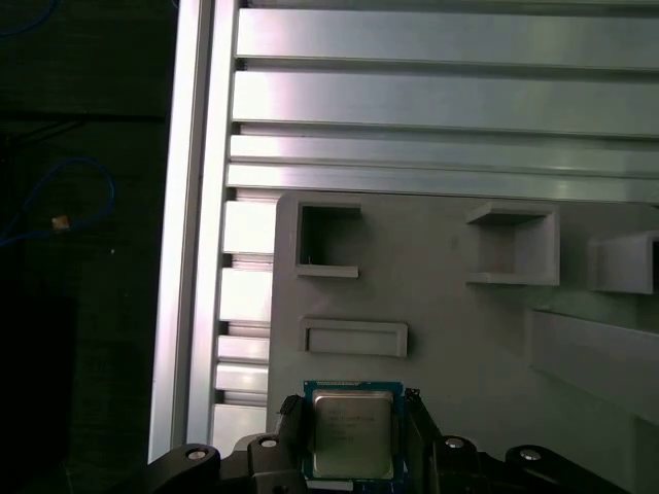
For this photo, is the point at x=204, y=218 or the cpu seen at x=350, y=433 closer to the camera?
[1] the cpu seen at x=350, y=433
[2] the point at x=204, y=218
[1]
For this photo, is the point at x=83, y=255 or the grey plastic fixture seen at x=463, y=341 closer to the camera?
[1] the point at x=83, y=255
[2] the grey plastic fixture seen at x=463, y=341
[2]
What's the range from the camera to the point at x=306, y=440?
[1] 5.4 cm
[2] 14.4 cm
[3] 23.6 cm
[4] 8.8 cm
[2]
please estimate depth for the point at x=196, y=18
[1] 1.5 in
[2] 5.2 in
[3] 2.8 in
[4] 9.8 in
[4]
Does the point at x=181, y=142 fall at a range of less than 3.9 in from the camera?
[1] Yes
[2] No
[2]
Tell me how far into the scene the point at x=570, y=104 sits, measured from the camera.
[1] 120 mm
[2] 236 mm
[2]
